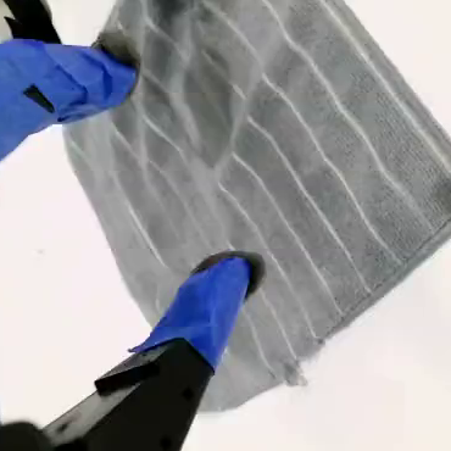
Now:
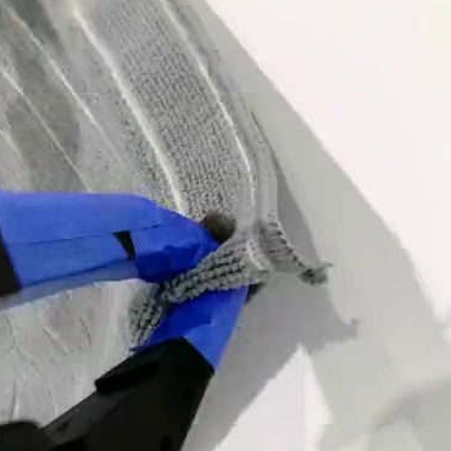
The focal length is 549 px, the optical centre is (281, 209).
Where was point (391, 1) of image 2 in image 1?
out of view
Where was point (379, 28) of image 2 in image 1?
out of view
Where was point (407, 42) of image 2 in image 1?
out of view
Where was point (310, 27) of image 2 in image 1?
out of view
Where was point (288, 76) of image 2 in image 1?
out of view
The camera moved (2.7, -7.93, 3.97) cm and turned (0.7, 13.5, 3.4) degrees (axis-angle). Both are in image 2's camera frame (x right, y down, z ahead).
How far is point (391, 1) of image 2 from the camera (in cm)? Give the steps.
In image 1: out of view, so can't triangulate
Depth: about 15.3 cm
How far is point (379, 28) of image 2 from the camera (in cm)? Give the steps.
In image 1: out of view, so can't triangulate
Depth: about 15.6 cm
